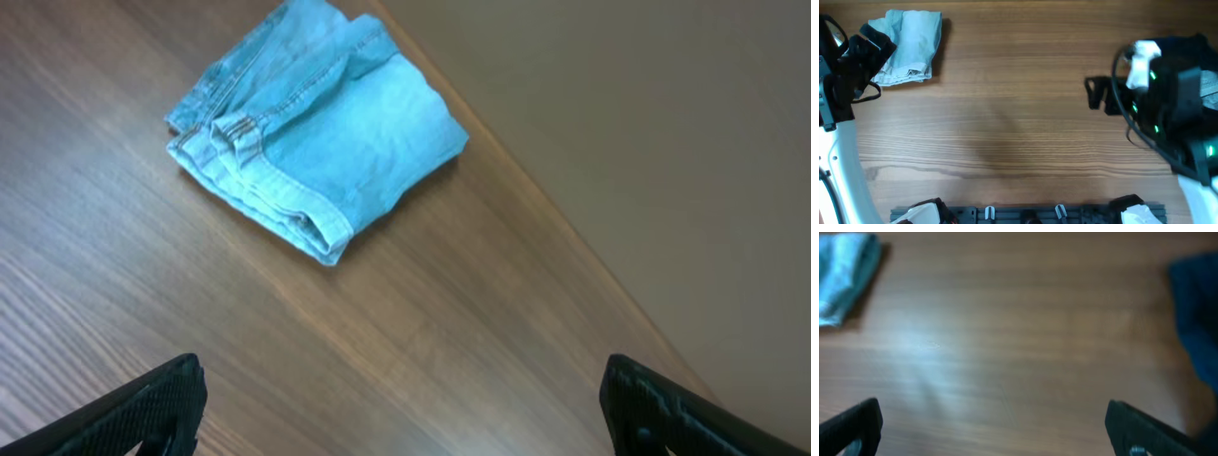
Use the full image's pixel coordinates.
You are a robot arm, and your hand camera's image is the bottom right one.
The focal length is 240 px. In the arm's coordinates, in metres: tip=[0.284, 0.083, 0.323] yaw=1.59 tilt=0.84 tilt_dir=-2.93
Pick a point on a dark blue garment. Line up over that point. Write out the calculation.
Dark blue garment: at (1203, 319)
Going straight down, the gripper lands at: (1041, 420)
Error right in the image: about 0.260 m
Error up in the image: about 0.144 m
Image right, in the arm's axes = (cos(yaw), sin(yaw)) = (cos(1.59), sin(1.59)) = (-0.019, 1.000)
Image up, in the arm's axes = (-sin(yaw), cos(yaw)) = (-1.000, -0.019)
Move = error right * image right + error up * image up = 0.260 * (-0.019, 1.000) + 0.144 * (-1.000, -0.019) = (-0.149, 0.257) m
Target = tip + move = (0.284, 0.083) + (-0.149, 0.257) = (0.135, 0.340) m
Distance to move = sqrt((-0.149)^2 + 0.257^2) = 0.297 m
Lined up already (within 0.02 m)? 0.297 >= 0.02, so no
